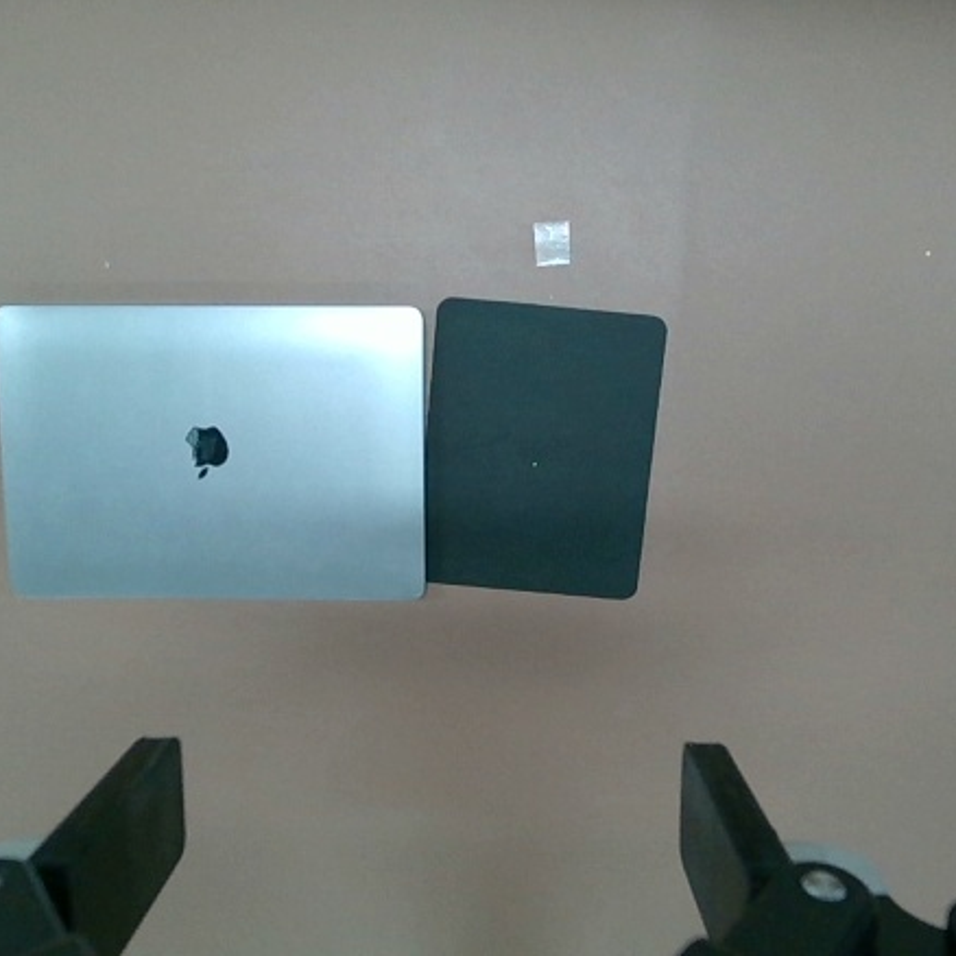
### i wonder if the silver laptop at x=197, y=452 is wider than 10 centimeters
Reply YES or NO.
YES

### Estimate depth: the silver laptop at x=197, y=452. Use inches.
The depth is 23.5 inches.

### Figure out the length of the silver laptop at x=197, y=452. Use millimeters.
Approximately 301 millimeters.

